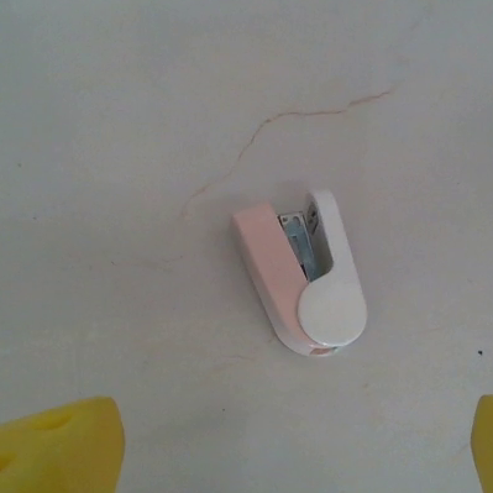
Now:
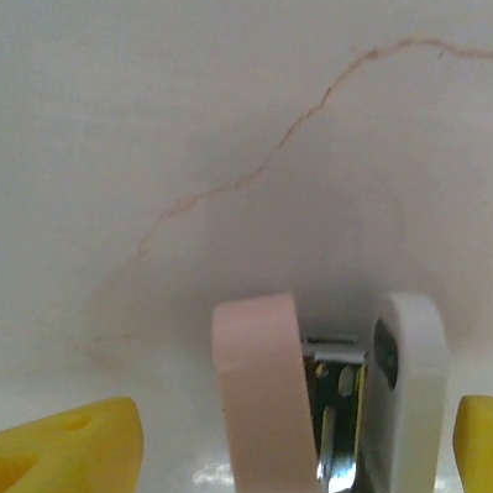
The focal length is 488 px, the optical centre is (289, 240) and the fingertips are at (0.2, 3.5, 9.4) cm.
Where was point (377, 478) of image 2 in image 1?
[326, 263]
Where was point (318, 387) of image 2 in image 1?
[286, 228]
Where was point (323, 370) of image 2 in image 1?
[286, 222]
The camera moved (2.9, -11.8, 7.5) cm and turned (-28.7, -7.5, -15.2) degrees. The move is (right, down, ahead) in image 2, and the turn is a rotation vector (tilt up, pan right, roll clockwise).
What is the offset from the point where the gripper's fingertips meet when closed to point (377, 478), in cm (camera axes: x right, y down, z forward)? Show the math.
Same point in image 1: (326, 263)
Lens distortion: small
Without the rotation = (326, 263) rotated by (28.7, 7.5, 15.2) degrees = (427, 23)
Parallax in y = 23 - 478 = -455 px
Pixels from centre = 23 - 240 = -217 px
Depth = (focal length * move down - pixels from centre * move ahead) / parallax = (488 * (-11.8) - (-217) * 7.5) / (-455) = (-5758.4 - (-1627.5)) / (-455) = -4130.9 / (-455) = 9.1 cm
Right of the camera = (x - centre x) * depth / focal length = (377 - 289) * 9.1 / 488 = 1.6 cm
Down from the camera = (y - centre y) * depth / focal length = (478 - 240) * 9.1 / 488 = 4.4 cm
From the fingertips = (right, down, depth) - fingertips = (1.6, 4.4, 9.1) - (0.2, 3.5, 9.4) = (1.4, 0.9, -0.3) cm
Between the fingers? yes
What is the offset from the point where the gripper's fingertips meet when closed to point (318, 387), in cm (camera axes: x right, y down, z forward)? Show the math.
Same point in image 1: (286, 228)
Lens distortion: small
Without the rotation = (286, 228) rotated by (28.7, 7.5, 15.2) degrees = (396, -32)
Parallax in y = -32 - 387 = -419 px
Pixels from centre = -32 - 240 = -272 px
Depth = (focal length * move down - pixels from centre * move ahead) / parallax = (488 * (-11.8) - (-272) * 7.5) / (-419) = (-5758.4 - (-2040)) / (-419) = -3718.4 / (-419) = 8.9 cm
Right of the camera = (x - centre x) * depth / focal length = (318 - 289) * 8.9 / 488 = 0.5 cm
Down from the camera = (y - centre y) * depth / focal length = (387 - 240) * 8.9 / 488 = 2.7 cm
From the fingertips = (right, down, depth) - fingertips = (0.5, 2.7, 8.9) - (0.2, 3.5, 9.4) = (0.3, -0.8, -0.5) cm
Between the fingers? yes
